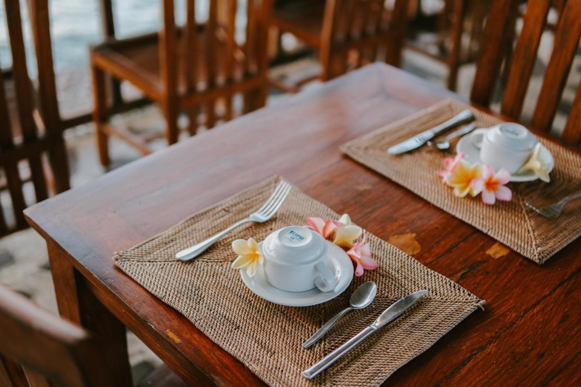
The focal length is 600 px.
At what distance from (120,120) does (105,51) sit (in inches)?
22.4

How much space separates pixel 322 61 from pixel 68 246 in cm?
163

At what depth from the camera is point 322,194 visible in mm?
1052

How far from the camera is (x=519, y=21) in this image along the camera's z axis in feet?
10.4

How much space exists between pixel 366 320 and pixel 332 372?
10 cm

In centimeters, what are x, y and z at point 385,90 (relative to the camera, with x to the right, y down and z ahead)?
(22, -24, 138)

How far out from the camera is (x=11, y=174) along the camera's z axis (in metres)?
1.60

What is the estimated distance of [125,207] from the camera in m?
0.99

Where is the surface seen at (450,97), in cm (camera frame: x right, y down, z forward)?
(36, -22, 137)

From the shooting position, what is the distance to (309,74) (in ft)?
8.96

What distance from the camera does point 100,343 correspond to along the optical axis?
52 centimetres

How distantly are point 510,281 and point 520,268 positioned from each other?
1.5 inches

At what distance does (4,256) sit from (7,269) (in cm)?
7

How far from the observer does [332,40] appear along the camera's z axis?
7.50 feet

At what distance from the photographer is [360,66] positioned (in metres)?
2.57

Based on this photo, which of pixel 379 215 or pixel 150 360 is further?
pixel 150 360

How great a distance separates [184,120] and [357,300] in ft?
6.93

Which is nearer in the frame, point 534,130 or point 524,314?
point 524,314

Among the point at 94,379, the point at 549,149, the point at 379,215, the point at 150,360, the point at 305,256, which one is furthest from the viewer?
the point at 150,360

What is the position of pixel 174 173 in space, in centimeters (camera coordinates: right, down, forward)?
(-21, -4, 107)

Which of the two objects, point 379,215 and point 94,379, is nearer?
point 94,379

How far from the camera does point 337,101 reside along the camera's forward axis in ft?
4.33

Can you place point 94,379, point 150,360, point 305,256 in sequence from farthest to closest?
point 150,360, point 305,256, point 94,379
